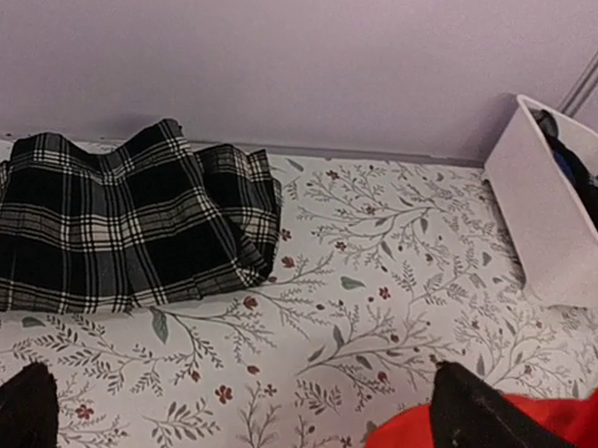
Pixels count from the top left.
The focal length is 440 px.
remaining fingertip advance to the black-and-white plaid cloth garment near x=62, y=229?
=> Approx. 26.9 cm
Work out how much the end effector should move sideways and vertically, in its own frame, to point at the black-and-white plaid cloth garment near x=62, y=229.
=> Left by 17.2 cm and down by 13.5 cm
